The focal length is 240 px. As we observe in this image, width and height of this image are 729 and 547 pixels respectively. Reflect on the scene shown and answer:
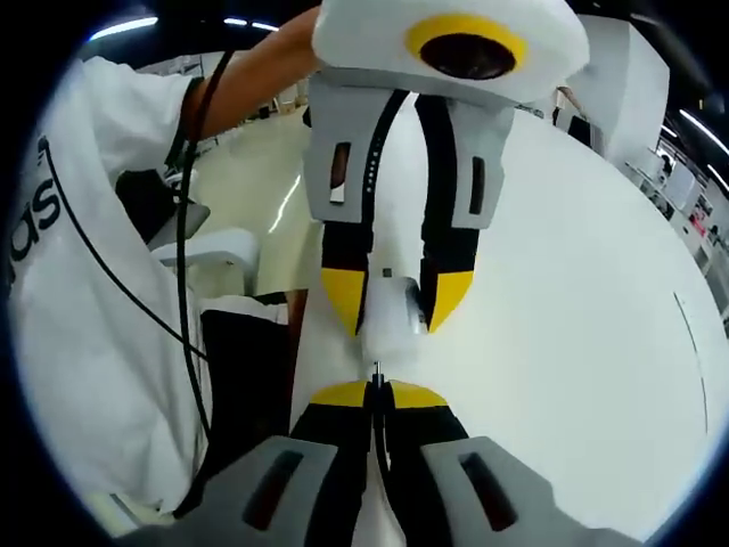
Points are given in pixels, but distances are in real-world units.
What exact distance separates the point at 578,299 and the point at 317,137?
24.9cm

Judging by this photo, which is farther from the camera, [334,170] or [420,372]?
[420,372]

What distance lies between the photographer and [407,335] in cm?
12.5

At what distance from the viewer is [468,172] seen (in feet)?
0.310

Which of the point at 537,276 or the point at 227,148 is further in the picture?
the point at 227,148

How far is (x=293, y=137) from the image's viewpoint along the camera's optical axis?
104.43 inches

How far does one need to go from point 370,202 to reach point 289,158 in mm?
2535

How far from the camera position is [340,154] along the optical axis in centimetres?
9.0

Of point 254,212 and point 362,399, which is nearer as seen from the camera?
point 362,399

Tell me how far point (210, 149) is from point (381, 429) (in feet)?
14.252

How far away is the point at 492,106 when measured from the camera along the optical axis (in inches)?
2.83

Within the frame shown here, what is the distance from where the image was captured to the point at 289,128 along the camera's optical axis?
2960 mm

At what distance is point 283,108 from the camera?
3203mm

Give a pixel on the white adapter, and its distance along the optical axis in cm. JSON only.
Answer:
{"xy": [393, 325], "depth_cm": 12.8}

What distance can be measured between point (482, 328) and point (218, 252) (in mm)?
383

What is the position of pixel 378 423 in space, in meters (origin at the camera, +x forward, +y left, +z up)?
(0.102, 0.000, -0.070)

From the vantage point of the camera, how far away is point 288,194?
1.699 m

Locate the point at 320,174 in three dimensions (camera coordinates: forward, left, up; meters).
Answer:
(0.091, 0.024, 0.043)
